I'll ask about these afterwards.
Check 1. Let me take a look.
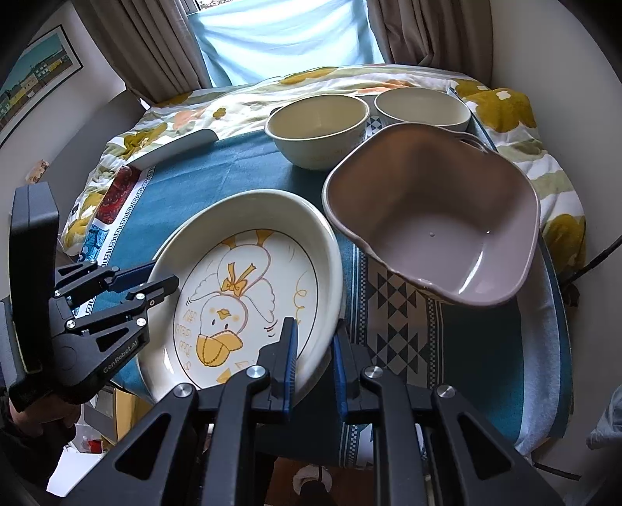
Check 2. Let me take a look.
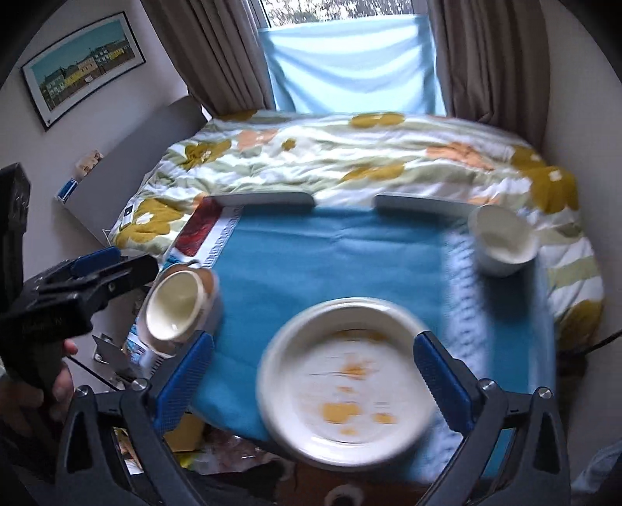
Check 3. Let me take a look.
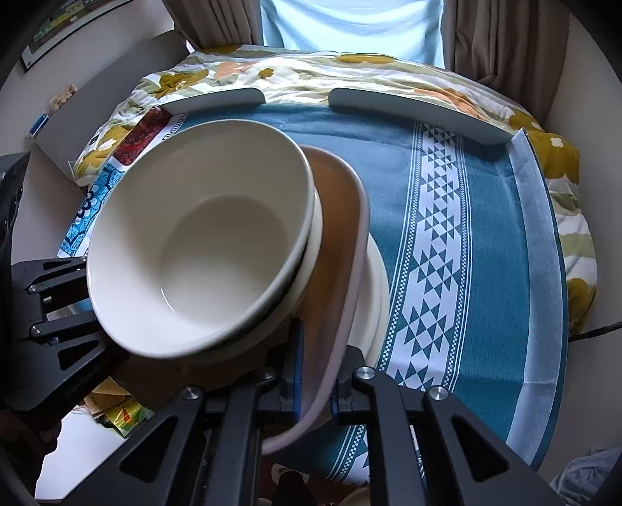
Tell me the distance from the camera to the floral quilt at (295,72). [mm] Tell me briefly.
Around 712 millimeters.

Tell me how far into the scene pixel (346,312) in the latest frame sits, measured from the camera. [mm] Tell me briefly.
Approximately 81 millimeters.

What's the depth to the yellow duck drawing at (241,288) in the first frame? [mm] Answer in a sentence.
The yellow duck drawing at (241,288) in the first frame sits about 161 millimeters away.

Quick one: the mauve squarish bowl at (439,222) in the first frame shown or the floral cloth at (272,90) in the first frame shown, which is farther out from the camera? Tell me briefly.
The floral cloth is further away.

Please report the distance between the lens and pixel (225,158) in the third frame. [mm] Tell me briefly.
I'd say 120 millimeters.

